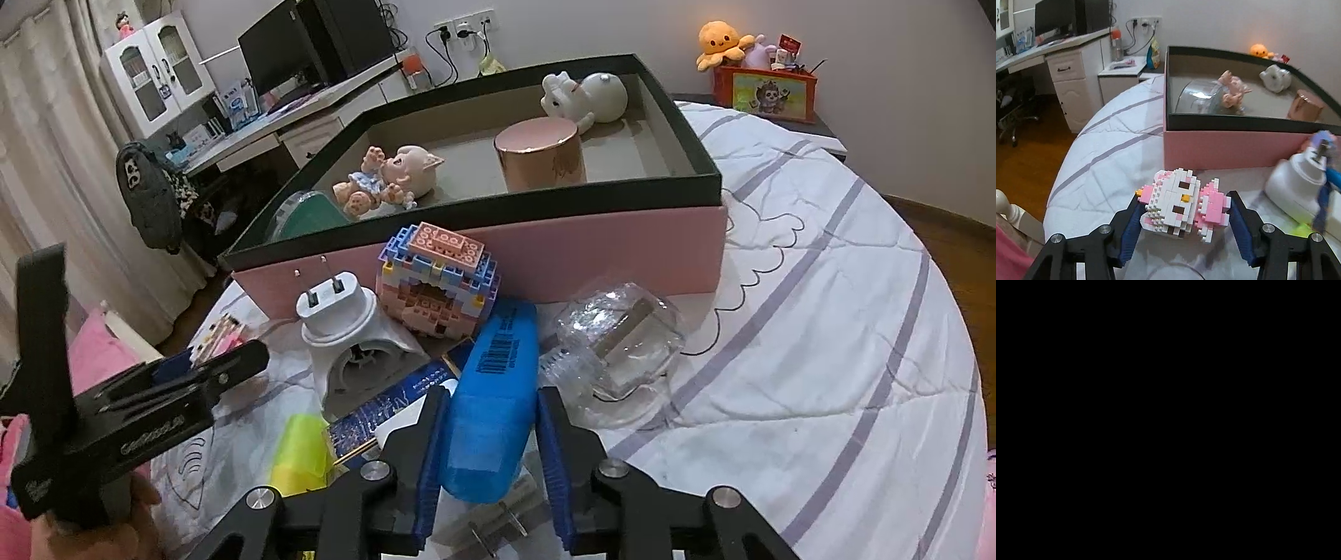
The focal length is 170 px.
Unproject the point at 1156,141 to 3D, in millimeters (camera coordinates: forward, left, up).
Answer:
(181, 12, -2)

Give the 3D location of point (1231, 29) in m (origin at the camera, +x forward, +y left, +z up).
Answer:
(1.061, -0.451, 0.847)

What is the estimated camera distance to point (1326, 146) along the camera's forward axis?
0.346 ft

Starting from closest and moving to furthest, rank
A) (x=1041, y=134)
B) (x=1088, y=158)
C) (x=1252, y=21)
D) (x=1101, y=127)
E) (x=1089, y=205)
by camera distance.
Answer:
(x=1089, y=205), (x=1088, y=158), (x=1101, y=127), (x=1252, y=21), (x=1041, y=134)

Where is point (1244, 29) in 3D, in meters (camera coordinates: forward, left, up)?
(1.030, -0.551, 0.860)

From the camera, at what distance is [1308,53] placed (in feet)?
3.22

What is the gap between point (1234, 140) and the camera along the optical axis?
5.22 inches

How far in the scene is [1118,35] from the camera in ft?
3.66

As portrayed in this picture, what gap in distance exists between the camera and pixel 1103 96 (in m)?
1.19

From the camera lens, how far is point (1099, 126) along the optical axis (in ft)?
0.66

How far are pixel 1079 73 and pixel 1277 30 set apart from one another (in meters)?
1.44

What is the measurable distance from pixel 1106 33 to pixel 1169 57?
3.540ft

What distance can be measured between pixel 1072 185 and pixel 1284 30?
5.124 ft

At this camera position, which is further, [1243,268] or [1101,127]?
[1101,127]

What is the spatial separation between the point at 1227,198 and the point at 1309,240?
5.8 centimetres

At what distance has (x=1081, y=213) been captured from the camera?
0.12m

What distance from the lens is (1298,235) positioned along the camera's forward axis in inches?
3.42

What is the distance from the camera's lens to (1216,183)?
110mm

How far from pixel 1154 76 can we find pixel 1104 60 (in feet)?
1.33

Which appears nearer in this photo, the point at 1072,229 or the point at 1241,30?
the point at 1072,229

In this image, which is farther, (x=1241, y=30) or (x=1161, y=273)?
(x=1241, y=30)

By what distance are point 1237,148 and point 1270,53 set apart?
1.25 meters

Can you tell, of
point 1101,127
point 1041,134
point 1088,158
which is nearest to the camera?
point 1088,158
